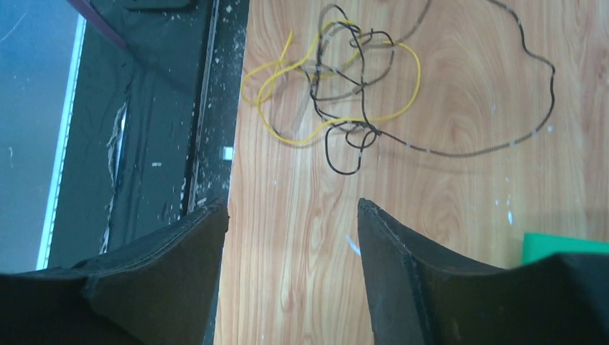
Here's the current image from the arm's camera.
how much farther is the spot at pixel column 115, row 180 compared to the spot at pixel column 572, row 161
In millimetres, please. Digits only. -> 49
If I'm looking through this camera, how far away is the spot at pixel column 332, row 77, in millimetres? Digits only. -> 249
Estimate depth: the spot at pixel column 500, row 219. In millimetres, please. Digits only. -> 218
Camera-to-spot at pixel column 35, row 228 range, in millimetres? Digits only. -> 270
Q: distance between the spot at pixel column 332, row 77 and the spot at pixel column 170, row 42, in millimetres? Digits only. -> 149
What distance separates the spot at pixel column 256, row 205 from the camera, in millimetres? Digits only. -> 247
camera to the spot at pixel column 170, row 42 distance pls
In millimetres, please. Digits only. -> 273
